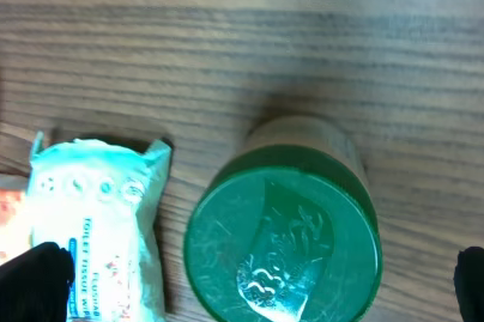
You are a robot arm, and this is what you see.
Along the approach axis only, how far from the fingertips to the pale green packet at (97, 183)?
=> 9.6 centimeters more.
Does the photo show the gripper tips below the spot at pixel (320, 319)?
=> No.
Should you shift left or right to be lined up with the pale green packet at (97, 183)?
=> Left for the pale green packet at (97, 183).
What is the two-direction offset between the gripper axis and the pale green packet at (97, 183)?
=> It's 9.0 centimeters left and 4.0 centimeters down.
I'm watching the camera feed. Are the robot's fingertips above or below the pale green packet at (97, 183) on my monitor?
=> In the camera image, the robot's fingertips are below the pale green packet at (97, 183).
